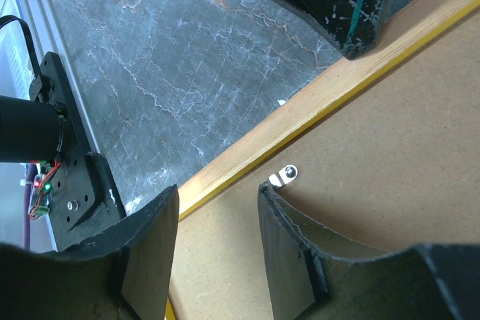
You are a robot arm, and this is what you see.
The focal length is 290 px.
<question>Report fingertip-to-small metal clip range.
(A) 1.7 centimetres
(B) 3.6 centimetres
(C) 0.8 centimetres
(D) 7.7 centimetres</question>
<answer>(B) 3.6 centimetres</answer>
